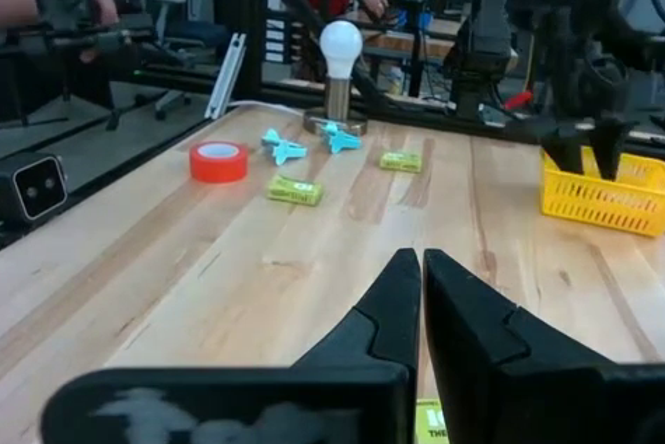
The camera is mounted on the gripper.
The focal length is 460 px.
For this image, determine the depth of the red tape roll at x=217, y=157. Use cm. Answer in a sentence.
Answer:
That's 48.4cm.
Let's figure out how wide the red tape roll at x=217, y=157 is. Use cm. Tell me briefly.
Answer:
About 5.7cm, judging by the image.
